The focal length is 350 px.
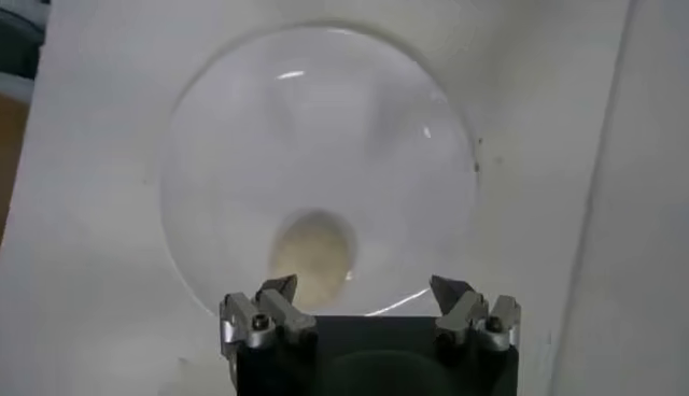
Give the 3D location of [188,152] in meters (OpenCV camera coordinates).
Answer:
(-0.151, -0.045, 0.332)

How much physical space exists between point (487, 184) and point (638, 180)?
145 millimetres

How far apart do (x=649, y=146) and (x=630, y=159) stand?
2.1cm

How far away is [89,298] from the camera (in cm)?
33.7

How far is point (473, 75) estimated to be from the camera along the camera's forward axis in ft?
1.242

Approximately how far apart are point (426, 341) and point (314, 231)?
0.731ft

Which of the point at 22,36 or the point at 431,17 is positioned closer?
the point at 431,17

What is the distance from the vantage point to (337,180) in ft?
1.180

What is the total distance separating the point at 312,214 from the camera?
35.8cm

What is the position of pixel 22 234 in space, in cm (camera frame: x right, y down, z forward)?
(-30.7, 3.2, 32.9)

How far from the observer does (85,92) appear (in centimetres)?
33.3

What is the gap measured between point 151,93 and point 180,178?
8.8 centimetres

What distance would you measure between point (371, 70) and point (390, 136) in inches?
2.62

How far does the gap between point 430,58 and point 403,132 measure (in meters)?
0.087

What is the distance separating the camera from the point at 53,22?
0.328m

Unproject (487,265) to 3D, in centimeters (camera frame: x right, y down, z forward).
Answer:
(15.3, 7.2, 38.7)

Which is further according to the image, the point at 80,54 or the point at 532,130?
the point at 532,130

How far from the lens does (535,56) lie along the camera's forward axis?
1.269 ft

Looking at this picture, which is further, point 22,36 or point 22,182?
point 22,36

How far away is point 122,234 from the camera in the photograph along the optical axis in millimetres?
339

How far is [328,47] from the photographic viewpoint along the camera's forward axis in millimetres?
333
